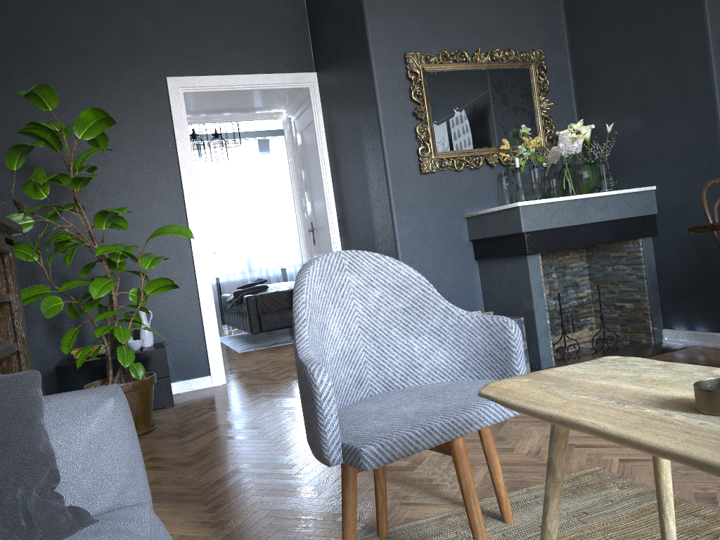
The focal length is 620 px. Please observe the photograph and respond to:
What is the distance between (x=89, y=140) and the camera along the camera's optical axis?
358 cm

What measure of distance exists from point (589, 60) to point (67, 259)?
348 cm

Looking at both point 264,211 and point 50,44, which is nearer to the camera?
point 50,44

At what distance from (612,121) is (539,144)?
0.47 m

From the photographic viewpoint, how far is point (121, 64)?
4.44 m

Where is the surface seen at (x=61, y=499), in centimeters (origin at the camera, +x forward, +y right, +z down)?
(102, -49, 36)

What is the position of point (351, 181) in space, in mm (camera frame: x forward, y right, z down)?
(4509, -64, -715)

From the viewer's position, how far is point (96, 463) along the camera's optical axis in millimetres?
1137

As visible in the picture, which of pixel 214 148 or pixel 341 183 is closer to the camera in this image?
pixel 341 183

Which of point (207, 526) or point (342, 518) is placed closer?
point (342, 518)

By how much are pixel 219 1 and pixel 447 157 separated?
219cm

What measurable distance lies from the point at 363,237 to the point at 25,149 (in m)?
2.16

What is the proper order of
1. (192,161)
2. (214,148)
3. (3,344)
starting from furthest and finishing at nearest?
1. (214,148)
2. (192,161)
3. (3,344)

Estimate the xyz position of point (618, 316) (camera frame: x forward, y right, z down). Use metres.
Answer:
(4.13, 1.71, 0.24)

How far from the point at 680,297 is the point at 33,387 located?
3673 millimetres

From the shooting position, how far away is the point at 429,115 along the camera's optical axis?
396 cm

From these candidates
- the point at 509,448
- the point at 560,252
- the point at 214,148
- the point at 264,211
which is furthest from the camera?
the point at 264,211

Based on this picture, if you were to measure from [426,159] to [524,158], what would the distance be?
0.75m

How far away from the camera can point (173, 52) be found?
15.0ft

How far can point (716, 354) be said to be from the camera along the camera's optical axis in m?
3.38

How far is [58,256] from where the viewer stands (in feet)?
14.1

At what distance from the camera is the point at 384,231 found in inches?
160

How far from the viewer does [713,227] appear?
2403mm
